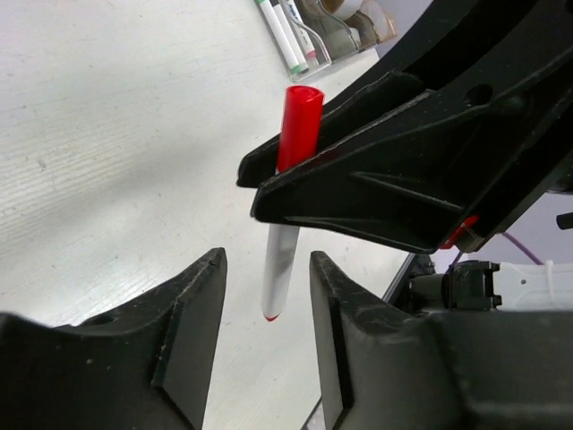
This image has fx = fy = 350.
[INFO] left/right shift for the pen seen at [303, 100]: right: 0.012 meters
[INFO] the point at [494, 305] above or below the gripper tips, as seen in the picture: below
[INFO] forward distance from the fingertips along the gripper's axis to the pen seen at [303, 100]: 0.013 meters
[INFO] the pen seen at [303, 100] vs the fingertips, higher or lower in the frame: higher
